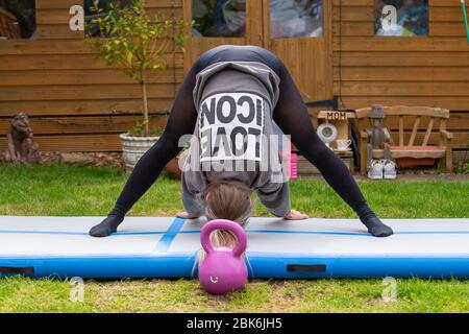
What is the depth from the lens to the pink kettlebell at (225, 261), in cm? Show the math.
Edge pixels: (222, 219), (222, 294)
Actual size across the view ≈ 32.0 cm
Size in the image = 294 − 219 = 75 px
Focal length ≈ 750 px
Distance from the camera = focal length × actual size ÷ size in the image = 750 × 32.0 ÷ 75 = 320.0 cm
